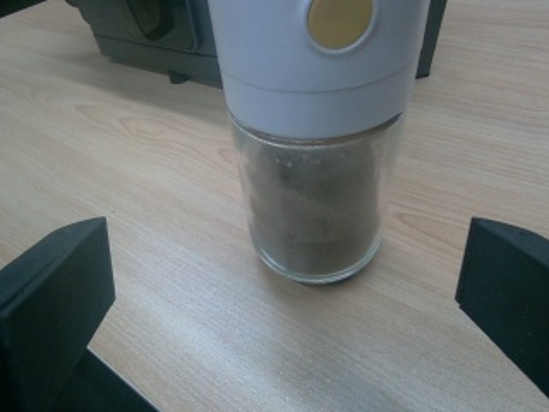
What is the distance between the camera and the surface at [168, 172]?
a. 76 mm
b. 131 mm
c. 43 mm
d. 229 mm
d
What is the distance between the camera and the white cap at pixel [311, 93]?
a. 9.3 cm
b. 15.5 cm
a
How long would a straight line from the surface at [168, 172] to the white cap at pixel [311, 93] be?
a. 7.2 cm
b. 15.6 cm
b
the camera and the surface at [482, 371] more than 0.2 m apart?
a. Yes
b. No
b
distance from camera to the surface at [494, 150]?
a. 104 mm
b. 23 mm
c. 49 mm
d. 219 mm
d
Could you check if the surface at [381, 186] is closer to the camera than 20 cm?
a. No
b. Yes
b
